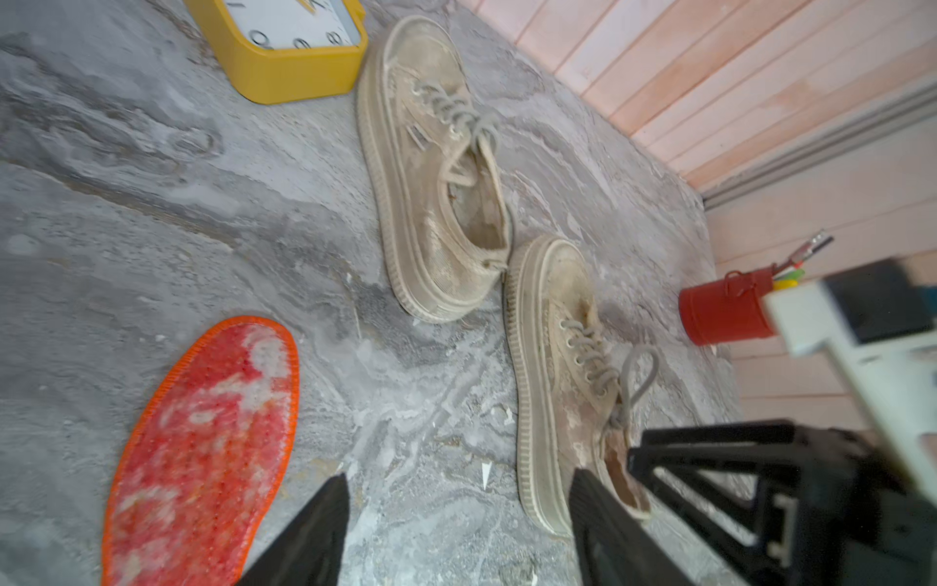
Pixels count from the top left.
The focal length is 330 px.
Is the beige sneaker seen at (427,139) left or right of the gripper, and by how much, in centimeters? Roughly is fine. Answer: 2 cm to the left
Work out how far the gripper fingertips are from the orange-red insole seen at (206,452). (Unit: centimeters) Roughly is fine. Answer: 16 cm
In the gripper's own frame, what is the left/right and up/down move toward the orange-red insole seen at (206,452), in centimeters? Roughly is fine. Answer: 14 cm to the left / 6 cm down
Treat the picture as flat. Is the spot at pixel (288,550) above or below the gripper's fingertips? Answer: below
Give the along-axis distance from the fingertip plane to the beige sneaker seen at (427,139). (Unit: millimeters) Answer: 185 mm
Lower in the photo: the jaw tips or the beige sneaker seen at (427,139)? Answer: the jaw tips
